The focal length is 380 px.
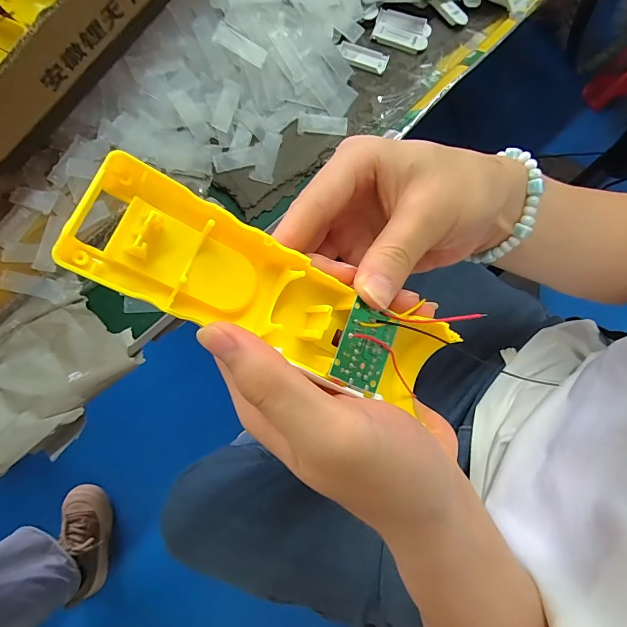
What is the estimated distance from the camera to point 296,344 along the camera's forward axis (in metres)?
0.159

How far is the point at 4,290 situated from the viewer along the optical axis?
31.3 cm

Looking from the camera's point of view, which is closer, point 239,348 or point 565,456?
point 239,348

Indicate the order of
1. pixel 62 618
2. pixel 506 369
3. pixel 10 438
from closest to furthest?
1. pixel 10 438
2. pixel 506 369
3. pixel 62 618

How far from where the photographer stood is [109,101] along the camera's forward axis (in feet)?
1.098

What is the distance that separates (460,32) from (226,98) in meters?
0.262

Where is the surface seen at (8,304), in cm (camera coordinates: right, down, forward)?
(-25.5, -0.8, 31.6)

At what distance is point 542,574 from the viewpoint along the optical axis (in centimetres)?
24.3

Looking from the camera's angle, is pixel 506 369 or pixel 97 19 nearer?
pixel 97 19

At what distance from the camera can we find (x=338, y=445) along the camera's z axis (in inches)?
4.66

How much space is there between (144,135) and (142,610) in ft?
3.586

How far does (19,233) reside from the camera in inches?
12.74

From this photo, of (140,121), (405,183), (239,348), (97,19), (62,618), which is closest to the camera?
(239,348)

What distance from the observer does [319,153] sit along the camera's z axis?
14.26 inches

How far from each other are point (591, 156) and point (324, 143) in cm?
99.2

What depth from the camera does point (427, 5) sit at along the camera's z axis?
0.395 meters

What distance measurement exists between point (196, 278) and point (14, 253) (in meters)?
0.282

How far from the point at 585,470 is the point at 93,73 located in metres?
0.498

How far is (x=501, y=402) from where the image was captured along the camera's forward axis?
37.4cm

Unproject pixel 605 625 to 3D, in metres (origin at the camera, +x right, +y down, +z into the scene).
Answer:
(0.160, 0.171, 0.206)

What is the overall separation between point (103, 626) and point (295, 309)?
3.765 feet

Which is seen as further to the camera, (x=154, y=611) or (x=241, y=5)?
(x=154, y=611)

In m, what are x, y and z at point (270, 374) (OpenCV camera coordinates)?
(-0.014, 0.020, 0.123)
